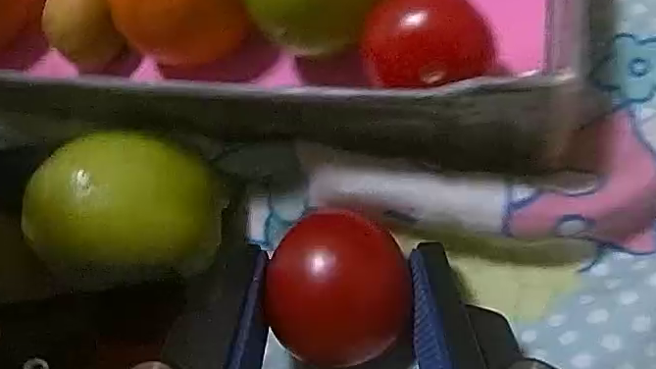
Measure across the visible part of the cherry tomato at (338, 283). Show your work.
Actual size ≈ 3.1 cm
Opposite edges: (338, 210), (338, 368)
Size in pixels = 368 - 210 = 158 px
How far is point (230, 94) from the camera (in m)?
0.115
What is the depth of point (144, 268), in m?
0.122
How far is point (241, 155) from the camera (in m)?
0.135
